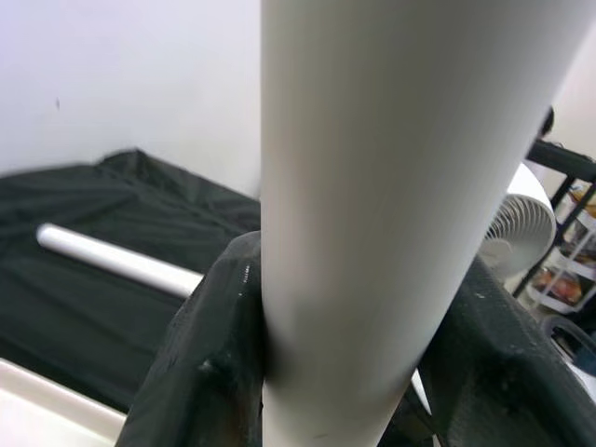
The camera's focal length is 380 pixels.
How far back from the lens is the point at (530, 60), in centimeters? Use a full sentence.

Measured from the camera, the point at (530, 60) is 5.0 centimeters away.

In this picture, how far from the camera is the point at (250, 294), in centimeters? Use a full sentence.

The z-distance from the camera to the point at (250, 294) is 6.6 centimeters.

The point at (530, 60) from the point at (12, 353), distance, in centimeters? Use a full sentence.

The distance of the point at (530, 60) from the point at (12, 353) is about 40.4 centimeters.

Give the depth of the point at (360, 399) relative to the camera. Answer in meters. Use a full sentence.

From the viewpoint of this photo, the point at (360, 399) is 0.070 meters away.

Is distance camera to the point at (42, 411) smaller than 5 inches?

no

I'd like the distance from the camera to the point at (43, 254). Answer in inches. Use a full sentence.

The point at (43, 254) has a depth from the camera of 16.4 inches.

